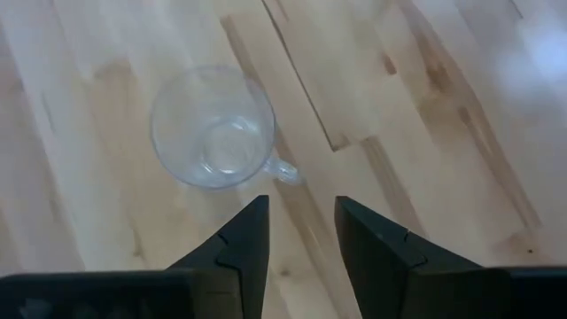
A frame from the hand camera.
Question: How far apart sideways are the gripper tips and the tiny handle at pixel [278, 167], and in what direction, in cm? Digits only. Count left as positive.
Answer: 1.4

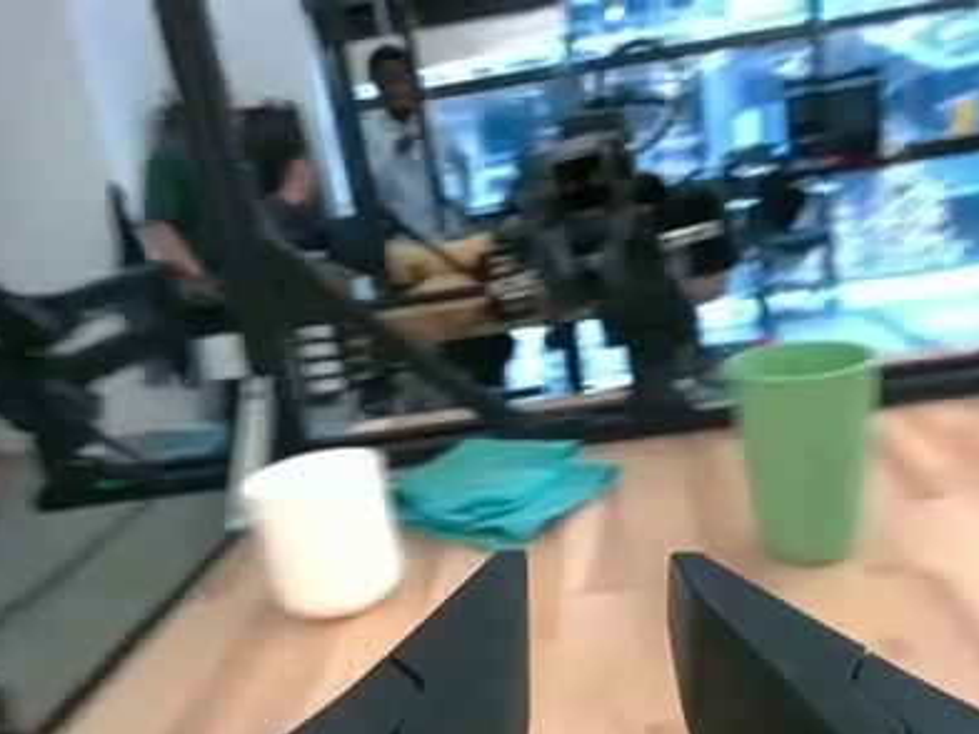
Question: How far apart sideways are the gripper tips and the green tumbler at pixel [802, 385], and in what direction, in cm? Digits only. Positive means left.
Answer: -13.4

